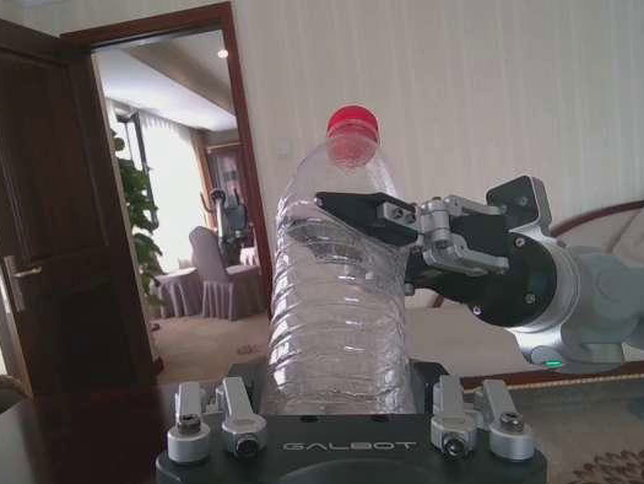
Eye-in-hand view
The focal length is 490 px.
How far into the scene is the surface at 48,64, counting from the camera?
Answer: about 229cm
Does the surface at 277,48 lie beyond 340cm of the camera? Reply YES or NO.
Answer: NO
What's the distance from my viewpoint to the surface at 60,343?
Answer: about 215cm
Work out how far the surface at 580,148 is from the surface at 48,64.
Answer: about 260cm
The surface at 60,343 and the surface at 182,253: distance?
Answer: about 181cm
